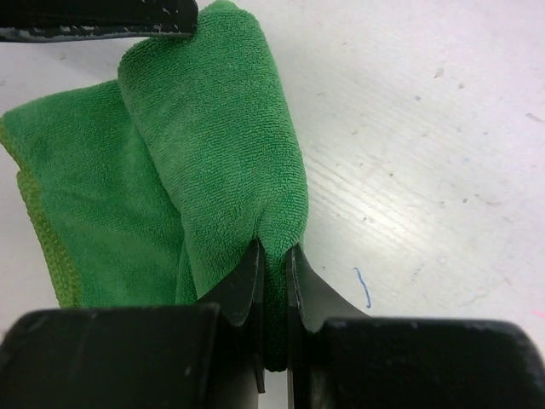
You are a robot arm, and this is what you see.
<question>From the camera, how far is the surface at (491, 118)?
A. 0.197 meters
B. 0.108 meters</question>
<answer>A</answer>
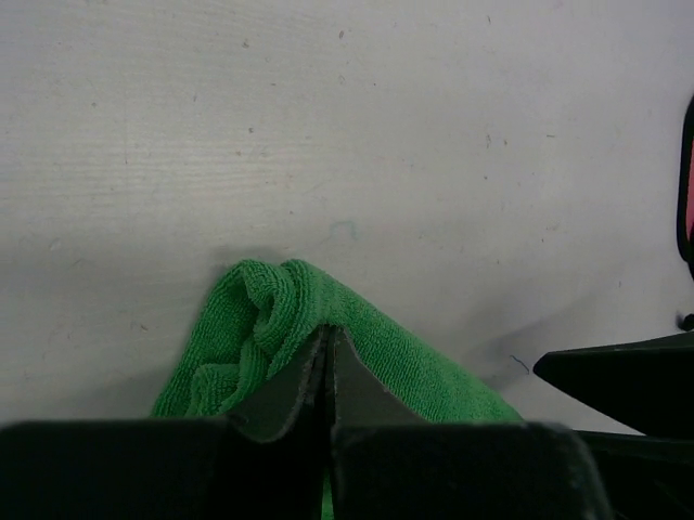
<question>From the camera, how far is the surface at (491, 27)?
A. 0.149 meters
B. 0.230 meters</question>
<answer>B</answer>
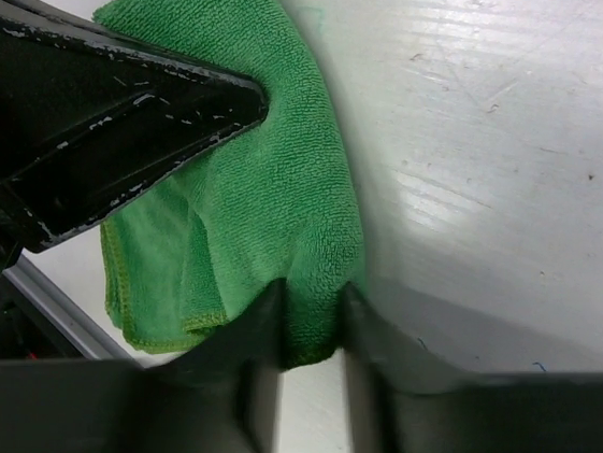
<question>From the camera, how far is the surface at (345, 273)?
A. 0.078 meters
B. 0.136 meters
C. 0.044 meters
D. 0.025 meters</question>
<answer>B</answer>
